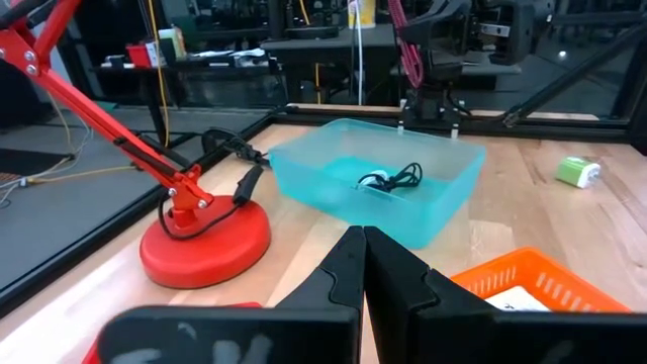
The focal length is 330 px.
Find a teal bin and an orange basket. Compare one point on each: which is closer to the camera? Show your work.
Teal bin: at (407, 207), depth ~ 34.3 cm
Orange basket: at (522, 268), depth ~ 27.6 cm
Depths: 27.6 < 34.3
Closer: orange basket
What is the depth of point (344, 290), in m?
0.06
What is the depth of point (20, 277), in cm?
33.3
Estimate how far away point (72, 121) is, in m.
3.64
